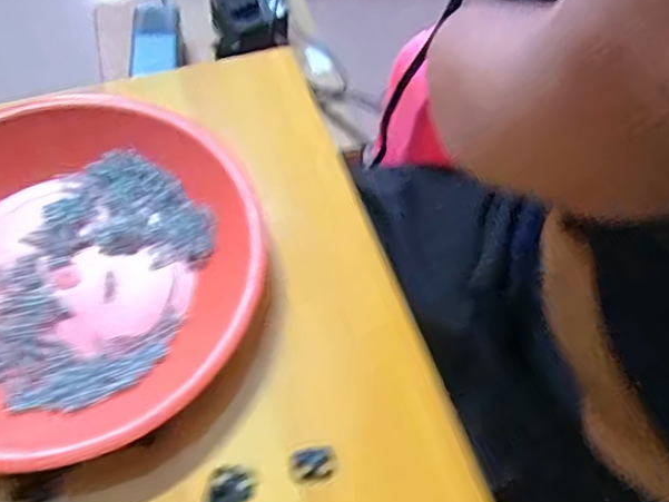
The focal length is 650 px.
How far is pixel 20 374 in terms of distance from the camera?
29.5cm

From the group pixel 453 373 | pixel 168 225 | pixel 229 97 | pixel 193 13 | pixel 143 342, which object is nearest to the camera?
pixel 143 342

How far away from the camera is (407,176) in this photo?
45.7cm

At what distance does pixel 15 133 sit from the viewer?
0.346 meters

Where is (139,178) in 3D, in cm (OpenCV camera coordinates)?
(-10.6, -3.9, 35.0)

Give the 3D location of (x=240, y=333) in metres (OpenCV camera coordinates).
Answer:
(-0.042, 0.037, 0.293)

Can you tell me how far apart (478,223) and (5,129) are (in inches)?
11.06

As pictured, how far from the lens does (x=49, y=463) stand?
26.1 centimetres

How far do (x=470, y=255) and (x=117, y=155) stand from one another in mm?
215

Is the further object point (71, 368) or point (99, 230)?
point (99, 230)

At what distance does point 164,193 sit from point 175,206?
0.45 inches

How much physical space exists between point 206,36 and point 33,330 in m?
0.593

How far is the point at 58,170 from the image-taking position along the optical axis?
1.154 feet

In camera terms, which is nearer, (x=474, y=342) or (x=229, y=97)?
(x=474, y=342)

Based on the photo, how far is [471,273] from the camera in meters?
0.396

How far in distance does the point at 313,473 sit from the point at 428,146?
251mm

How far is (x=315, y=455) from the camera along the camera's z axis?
28.9 centimetres

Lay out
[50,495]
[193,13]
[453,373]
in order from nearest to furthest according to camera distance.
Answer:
[50,495]
[453,373]
[193,13]

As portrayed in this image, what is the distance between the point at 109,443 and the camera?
26.5cm

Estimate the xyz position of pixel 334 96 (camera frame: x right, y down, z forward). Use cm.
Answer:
(0.0, -18.2, 76.1)

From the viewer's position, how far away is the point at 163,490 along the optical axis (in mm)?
280

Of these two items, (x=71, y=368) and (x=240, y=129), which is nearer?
(x=71, y=368)
